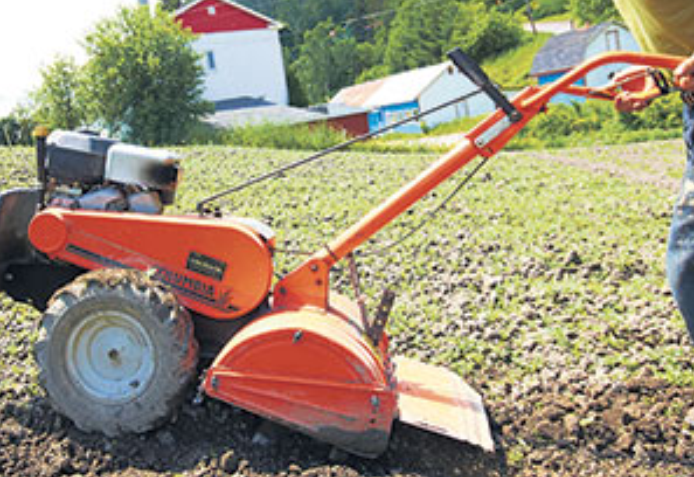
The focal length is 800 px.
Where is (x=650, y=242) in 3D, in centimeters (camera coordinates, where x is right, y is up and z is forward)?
(220, -1, 627)

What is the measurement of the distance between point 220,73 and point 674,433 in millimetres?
39730

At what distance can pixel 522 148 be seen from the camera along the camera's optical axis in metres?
24.7

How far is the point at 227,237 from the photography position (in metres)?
3.19

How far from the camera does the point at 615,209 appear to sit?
7.84 meters

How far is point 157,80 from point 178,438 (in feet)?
82.5

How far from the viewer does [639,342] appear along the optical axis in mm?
4231

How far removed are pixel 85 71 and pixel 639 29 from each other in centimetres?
2633

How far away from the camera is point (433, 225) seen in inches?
282

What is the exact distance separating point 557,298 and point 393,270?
4.11 feet

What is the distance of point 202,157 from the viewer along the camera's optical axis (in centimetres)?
1426

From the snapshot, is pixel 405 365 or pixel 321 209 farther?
pixel 321 209

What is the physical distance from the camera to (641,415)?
348 cm

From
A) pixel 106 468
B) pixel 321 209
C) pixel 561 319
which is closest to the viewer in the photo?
pixel 106 468

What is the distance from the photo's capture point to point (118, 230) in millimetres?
3262

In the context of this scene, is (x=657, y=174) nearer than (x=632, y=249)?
No

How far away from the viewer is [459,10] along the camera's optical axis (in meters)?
70.2

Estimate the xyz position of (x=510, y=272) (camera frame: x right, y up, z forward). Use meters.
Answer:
(1.08, -0.22, 5.63)

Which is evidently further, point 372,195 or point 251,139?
point 251,139

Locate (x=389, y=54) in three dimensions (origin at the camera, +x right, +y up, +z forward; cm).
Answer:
(373, 1715, 7456)

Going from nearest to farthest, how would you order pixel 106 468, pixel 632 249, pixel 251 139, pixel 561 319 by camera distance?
pixel 106 468
pixel 561 319
pixel 632 249
pixel 251 139

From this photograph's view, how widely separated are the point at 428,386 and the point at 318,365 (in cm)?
73

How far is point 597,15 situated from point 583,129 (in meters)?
27.7
